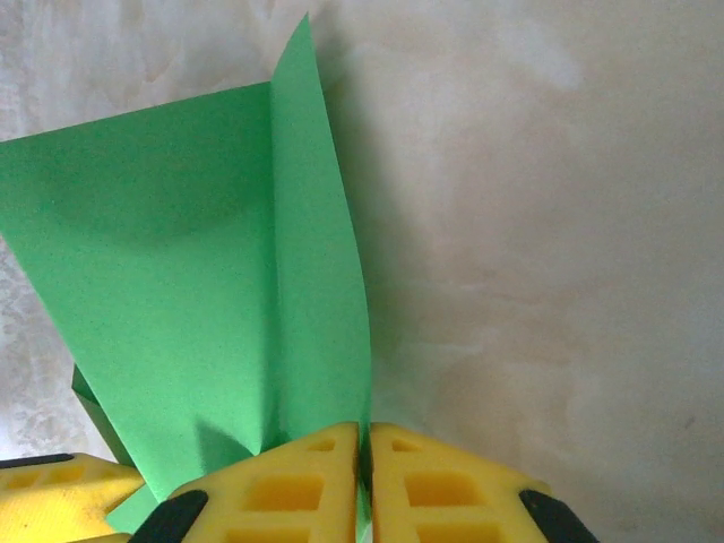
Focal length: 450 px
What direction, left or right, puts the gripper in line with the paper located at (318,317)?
left
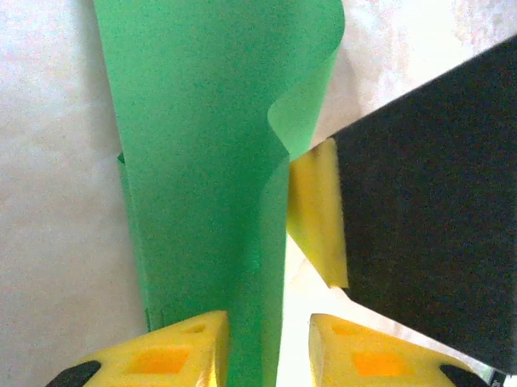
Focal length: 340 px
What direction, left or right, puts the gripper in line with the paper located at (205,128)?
left
